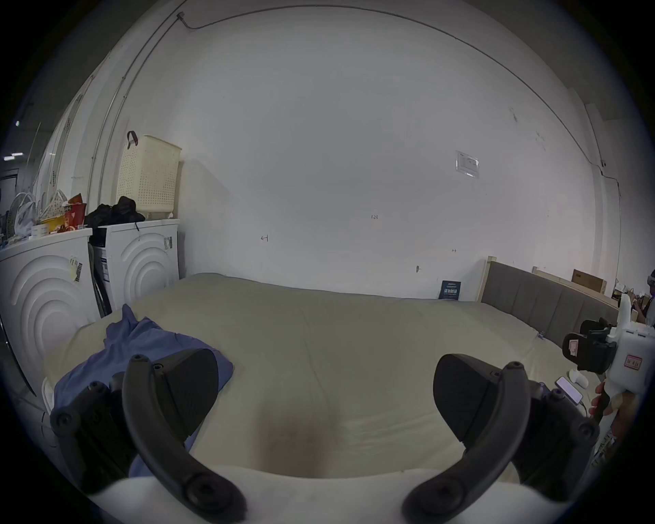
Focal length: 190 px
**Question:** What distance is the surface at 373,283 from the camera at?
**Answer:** ~119 cm

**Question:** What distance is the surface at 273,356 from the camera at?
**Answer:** ~49 cm

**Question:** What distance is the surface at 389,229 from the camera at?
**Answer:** ~112 cm

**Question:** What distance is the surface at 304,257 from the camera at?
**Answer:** ~115 cm

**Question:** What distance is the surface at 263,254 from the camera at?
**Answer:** ~115 cm

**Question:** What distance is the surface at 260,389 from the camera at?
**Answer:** ~37 cm

